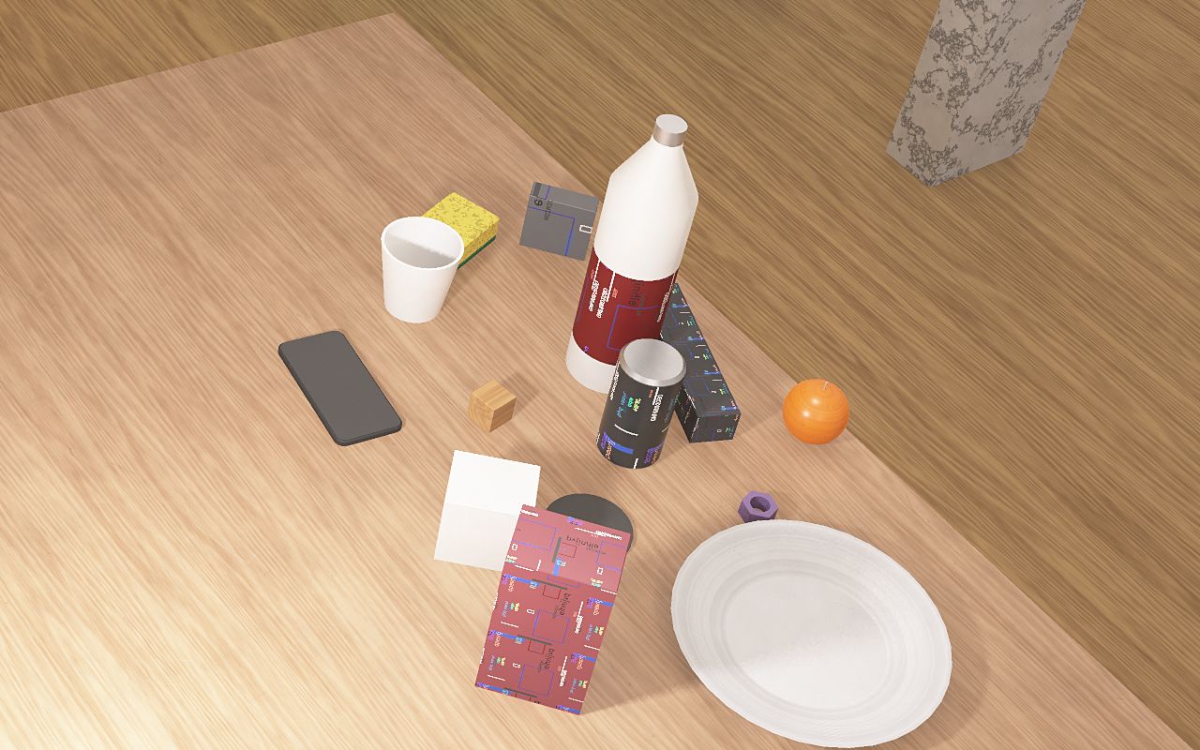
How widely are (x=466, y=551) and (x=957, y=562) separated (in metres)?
0.494

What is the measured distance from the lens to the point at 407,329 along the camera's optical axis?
1.951 metres

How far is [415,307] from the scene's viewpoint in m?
1.940

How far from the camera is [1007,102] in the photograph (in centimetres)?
389.5

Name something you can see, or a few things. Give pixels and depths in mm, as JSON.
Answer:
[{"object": "can", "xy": [640, 403], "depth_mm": 1800}, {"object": "box", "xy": [559, 221], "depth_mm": 2057}]

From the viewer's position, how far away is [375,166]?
7.019 feet

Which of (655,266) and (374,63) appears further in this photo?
(374,63)

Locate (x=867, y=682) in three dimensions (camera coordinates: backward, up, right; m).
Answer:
(-1.719, -0.280, 0.243)

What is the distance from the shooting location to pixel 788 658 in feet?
5.648

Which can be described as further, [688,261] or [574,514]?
[688,261]

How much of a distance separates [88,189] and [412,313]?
382 mm

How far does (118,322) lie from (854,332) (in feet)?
6.263

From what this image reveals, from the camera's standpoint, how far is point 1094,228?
3934mm

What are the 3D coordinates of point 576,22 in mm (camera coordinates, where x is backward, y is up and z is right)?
(-4125, 771, -52)

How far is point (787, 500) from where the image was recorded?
6.157 feet

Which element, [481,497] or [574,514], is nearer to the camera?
[481,497]

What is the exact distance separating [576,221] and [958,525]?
1.382 m

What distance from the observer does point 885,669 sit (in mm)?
1734
